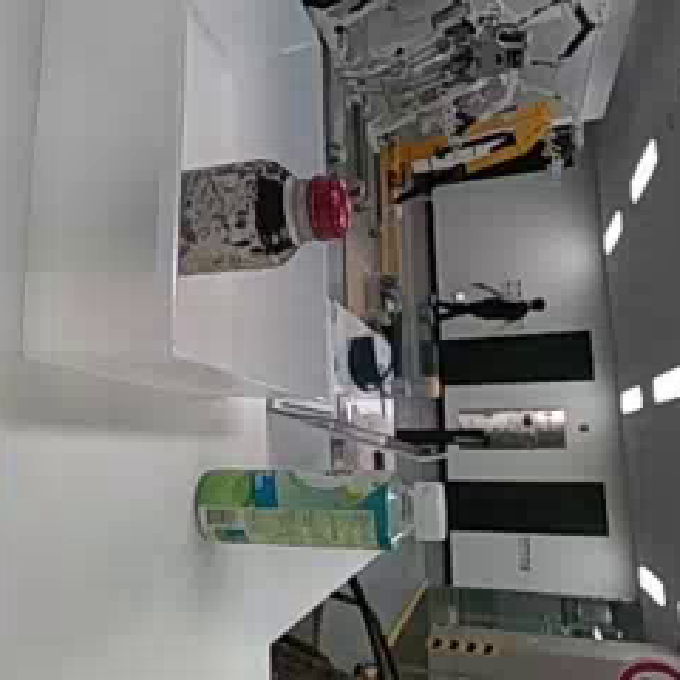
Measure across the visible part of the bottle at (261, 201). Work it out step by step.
Real size ≈ 6.4 cm
Edges: (258, 159), (267, 267)
Apparent size = √((267 - 258)² + (267 - 159)²) = 108 px
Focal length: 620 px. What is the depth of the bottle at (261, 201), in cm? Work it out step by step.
Depth = focal length · real size / apparent size = 620 · 6.4 / 108 = 36.7 cm
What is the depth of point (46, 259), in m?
0.308
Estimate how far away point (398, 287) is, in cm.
507.2
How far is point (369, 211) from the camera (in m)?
5.066
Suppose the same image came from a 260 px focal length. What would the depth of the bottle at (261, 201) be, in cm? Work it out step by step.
Depth = focal length · real size / apparent size = 260 · 6.4 / 108 = 15.4 cm
